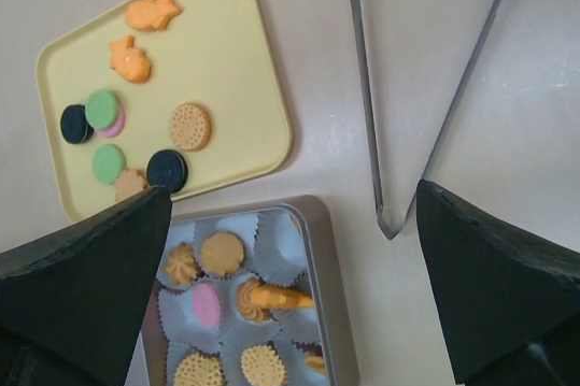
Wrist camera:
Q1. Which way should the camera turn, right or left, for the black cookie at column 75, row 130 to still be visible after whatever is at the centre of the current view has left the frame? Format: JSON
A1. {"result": "left"}

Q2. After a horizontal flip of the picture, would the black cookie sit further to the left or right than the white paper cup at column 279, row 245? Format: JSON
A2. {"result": "right"}

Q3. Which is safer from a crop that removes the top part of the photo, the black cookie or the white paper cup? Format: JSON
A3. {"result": "the white paper cup"}

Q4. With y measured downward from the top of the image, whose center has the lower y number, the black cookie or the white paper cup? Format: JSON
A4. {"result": "the black cookie"}

